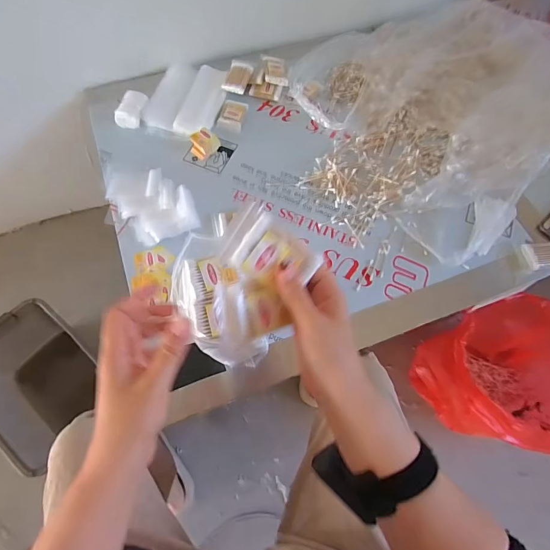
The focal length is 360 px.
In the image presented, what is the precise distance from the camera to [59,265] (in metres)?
1.15

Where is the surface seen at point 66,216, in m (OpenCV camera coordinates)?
(-0.716, -0.203, 1.203)

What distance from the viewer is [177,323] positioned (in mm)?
300

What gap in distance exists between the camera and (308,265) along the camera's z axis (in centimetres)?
34.0

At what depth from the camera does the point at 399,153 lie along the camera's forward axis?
0.81 m

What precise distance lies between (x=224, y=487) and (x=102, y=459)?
31.29 inches

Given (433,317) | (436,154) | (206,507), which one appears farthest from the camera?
(206,507)

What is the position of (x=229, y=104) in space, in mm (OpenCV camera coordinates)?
(-107, -398, 808)

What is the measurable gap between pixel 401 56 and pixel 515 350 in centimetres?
84.0

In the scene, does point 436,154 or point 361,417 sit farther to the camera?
point 436,154

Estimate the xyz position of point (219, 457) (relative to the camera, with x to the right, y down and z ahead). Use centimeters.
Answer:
(-14.6, 47.3, 97.8)

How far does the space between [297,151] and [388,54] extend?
1.087 feet

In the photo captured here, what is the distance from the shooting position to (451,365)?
2.738ft

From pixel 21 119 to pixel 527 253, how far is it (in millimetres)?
1222

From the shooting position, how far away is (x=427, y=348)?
3.335 feet

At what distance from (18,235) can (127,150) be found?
26.42 inches

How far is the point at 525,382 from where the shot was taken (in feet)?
3.38

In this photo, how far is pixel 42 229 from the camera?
1184mm

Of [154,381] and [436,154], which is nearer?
[154,381]

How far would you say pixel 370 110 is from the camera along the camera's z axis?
81.2 cm

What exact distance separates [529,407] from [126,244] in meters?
1.08

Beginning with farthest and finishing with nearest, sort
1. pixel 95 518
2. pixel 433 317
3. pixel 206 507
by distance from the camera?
pixel 206 507, pixel 433 317, pixel 95 518

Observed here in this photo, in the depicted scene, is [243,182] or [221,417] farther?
[221,417]
